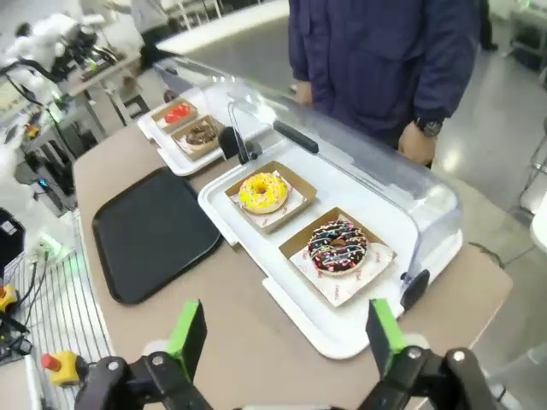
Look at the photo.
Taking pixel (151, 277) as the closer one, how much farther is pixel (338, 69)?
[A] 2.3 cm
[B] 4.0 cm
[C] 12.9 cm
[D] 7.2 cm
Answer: [C]
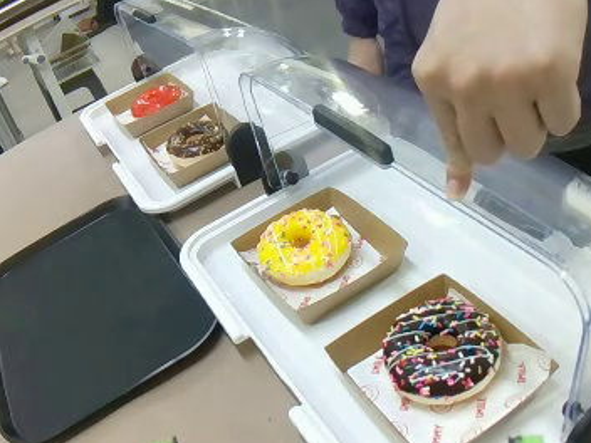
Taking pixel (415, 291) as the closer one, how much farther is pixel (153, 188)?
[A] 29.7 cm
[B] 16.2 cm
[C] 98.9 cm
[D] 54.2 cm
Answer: [A]
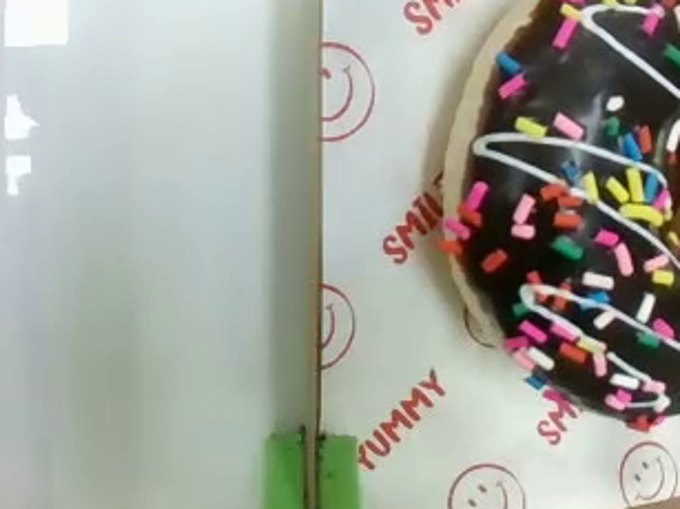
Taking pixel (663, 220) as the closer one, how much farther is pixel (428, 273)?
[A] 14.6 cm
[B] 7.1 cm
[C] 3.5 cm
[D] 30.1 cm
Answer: [C]
